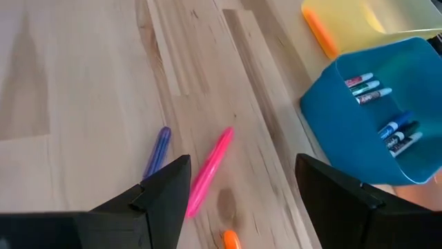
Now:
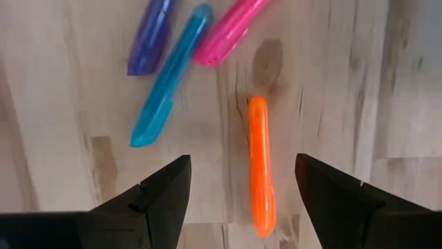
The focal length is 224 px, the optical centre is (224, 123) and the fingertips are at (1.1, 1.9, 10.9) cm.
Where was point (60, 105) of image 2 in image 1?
out of view
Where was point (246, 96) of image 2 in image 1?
[219, 233]
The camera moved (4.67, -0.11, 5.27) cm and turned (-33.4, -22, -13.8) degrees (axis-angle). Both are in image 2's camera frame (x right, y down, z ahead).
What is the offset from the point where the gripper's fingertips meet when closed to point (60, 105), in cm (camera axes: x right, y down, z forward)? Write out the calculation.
In image 1: out of view, so can't triangulate
Depth by eye: about 13.8 cm
Right of the camera: about -10.3 cm
Down from the camera: about -1.2 cm
Offset = (right, down, depth) - fingertips = (-10.3, -1.2, 13.8) - (1.1, 1.9, 10.9) = (-11.4, -3.1, 2.9) cm
Is that point where the fingertips would close? no
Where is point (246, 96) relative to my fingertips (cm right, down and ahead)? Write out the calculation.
In image 1: (219, 233)
Lens distortion: small
Corrected for the turn = (219, 233) rotated by (33.4, 22, 13.8) degrees = (296, 102)
Shift in x = 296 - 246 = 50 px
Pixels from centre = 296 - 224 = 72 px
Depth = (focal length * move right - pixels from centre * move ahead) / shift = (224 * 4.67 - 72 * 5.27) / 50 = (1046.08 - 379.44) / 50 = 666.64 / 50 = 13.3 cm
Right of the camera = (x - centre x) * depth / focal length = (246 - 224) * 13.3 / 224 = 1.3 cm
Down from the camera = (y - centre y) * depth / focal length = (96 - 123) * 13.3 / 224 = -1.6 cm
Offset = (right, down, depth) - fingertips = (1.3, -1.6, 13.3) - (1.1, 1.9, 10.9) = (0.2, -3.5, 2.4) cm
Is that point where the fingertips would close? no
